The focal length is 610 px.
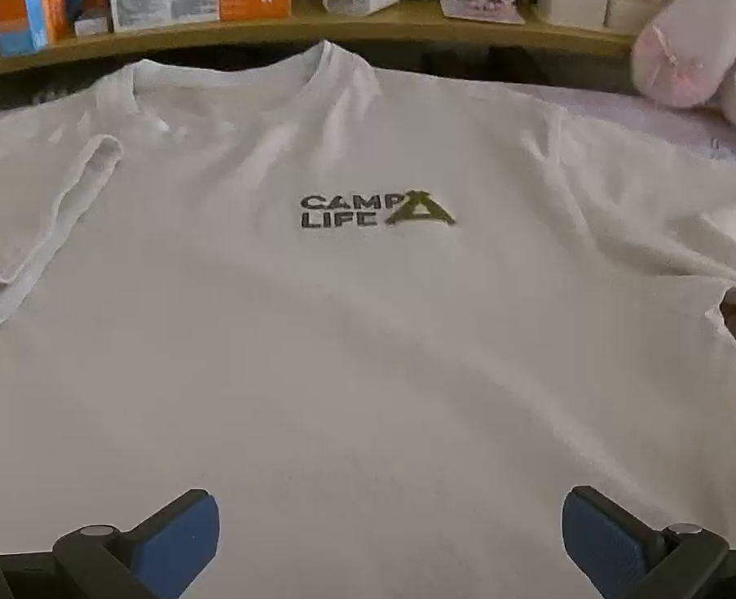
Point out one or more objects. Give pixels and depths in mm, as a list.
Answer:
- cream T-shirt (310, 326): 251 mm
- low bookshelf (310, 24): 440 mm

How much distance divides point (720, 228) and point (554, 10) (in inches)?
10.23

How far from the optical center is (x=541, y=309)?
260 mm

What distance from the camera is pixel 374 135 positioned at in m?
0.366

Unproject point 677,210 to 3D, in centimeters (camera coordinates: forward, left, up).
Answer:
(32.9, -18.4, 5.6)

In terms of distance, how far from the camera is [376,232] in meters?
0.296

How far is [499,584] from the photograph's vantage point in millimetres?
171

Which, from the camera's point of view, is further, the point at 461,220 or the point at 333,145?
the point at 333,145

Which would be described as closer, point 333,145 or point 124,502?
point 124,502

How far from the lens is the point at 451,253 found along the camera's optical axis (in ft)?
0.939

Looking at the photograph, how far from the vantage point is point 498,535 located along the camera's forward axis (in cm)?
18.3

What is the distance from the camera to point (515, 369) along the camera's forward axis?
0.235 meters

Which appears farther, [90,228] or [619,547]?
[90,228]

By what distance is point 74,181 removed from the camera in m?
0.313

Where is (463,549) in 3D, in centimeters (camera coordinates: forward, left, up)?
(18.0, -3.0, -7.9)

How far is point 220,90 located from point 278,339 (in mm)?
251

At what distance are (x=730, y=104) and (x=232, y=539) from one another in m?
0.469

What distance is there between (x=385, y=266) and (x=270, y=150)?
0.399 ft
